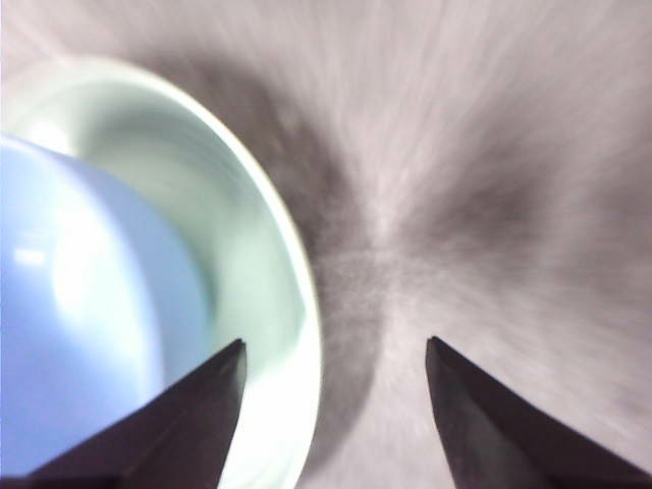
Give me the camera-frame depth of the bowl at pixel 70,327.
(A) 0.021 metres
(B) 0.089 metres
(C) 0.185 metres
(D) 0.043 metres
C
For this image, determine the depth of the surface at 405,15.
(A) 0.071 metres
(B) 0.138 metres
B
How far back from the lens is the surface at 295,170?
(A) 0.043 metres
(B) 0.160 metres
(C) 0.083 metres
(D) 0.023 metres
B
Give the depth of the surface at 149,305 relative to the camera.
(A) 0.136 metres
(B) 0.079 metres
A
